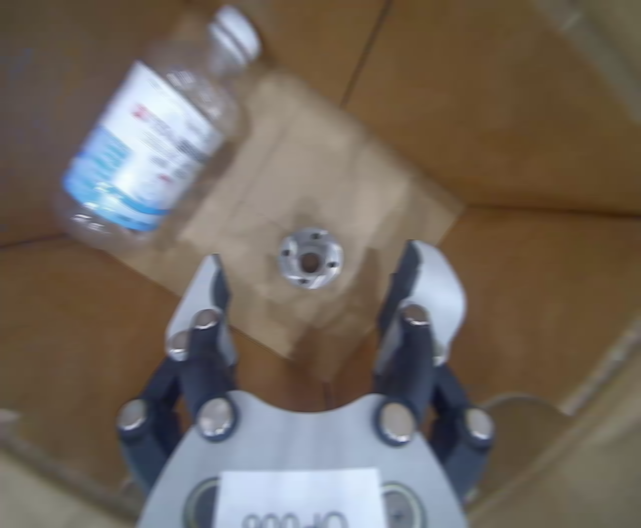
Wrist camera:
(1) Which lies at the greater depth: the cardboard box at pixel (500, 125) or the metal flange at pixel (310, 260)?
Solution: The metal flange.
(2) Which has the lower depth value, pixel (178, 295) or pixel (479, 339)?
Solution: Pixel (479, 339).
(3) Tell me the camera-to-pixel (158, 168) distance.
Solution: 15.2 centimeters.
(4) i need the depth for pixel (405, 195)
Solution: 20.9 centimeters.
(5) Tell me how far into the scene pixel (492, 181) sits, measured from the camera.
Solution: 14.6 centimeters.
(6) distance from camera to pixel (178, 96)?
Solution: 14.0 centimeters.
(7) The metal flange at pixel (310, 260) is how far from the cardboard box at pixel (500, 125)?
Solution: 15.6 centimeters.
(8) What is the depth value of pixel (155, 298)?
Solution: 21.0 centimeters.
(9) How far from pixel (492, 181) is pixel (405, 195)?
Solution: 7.1 centimeters.
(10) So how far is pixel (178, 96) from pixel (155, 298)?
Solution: 16.2 centimeters.
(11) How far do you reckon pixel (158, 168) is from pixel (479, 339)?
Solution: 22.1 centimeters.
